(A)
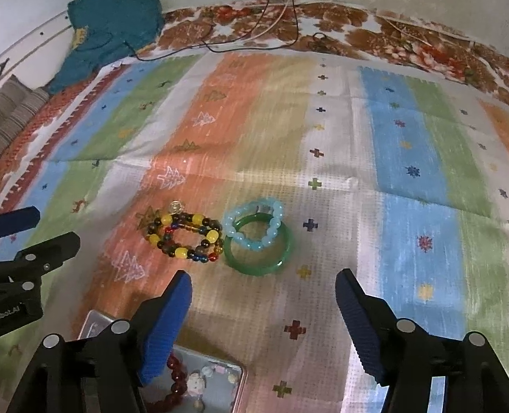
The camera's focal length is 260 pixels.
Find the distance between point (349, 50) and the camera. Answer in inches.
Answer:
21.8in
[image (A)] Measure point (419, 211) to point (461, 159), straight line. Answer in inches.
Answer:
6.7in
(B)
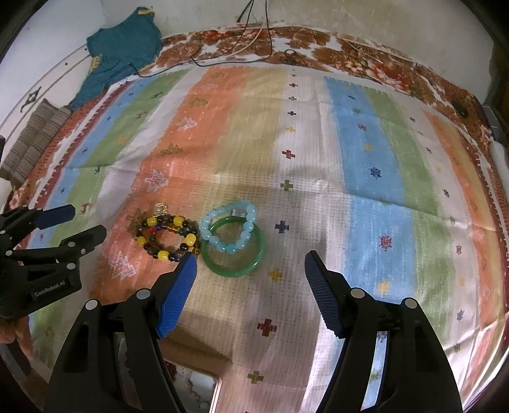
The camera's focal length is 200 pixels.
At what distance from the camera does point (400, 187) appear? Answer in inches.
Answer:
9.7in
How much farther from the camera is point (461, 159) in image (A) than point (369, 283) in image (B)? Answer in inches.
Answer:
5.4in
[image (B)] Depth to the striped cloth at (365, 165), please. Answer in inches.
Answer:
10.5in
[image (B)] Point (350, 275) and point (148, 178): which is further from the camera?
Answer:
point (148, 178)
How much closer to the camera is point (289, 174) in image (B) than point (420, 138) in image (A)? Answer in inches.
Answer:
3.9in
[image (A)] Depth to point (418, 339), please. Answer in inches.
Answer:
2.5in
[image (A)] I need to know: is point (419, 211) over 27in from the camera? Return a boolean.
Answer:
false
